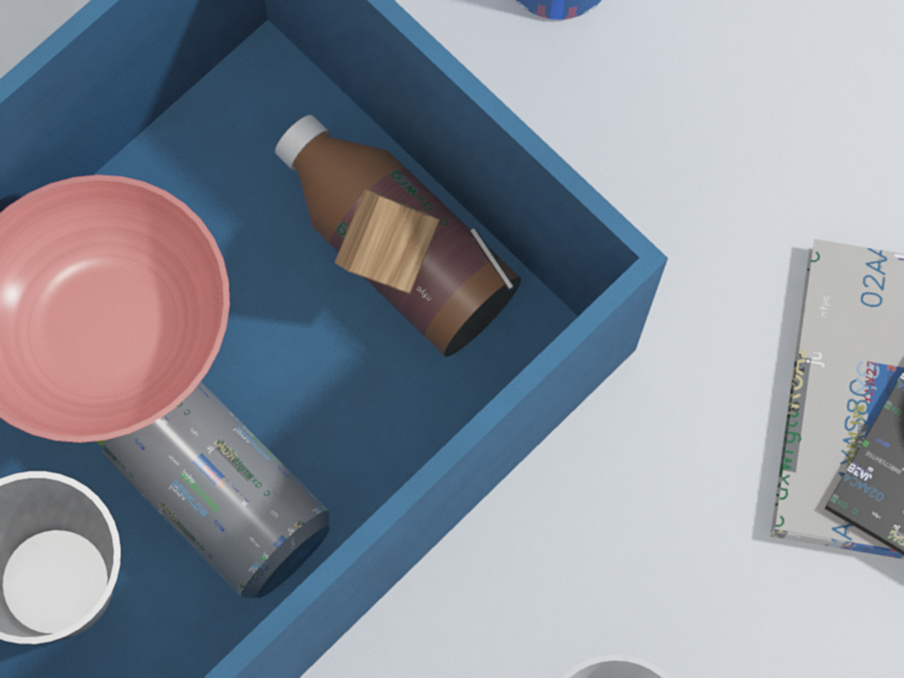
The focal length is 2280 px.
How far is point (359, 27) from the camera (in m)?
1.202
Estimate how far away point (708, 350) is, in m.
1.286
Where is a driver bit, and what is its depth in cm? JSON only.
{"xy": [492, 259], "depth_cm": 123.8}
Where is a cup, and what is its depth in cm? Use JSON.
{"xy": [53, 557], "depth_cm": 124.1}
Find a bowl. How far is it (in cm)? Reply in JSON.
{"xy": [104, 307], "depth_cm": 121.7}
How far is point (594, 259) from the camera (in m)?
1.182
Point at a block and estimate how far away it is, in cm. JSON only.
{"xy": [387, 241], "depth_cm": 120.8}
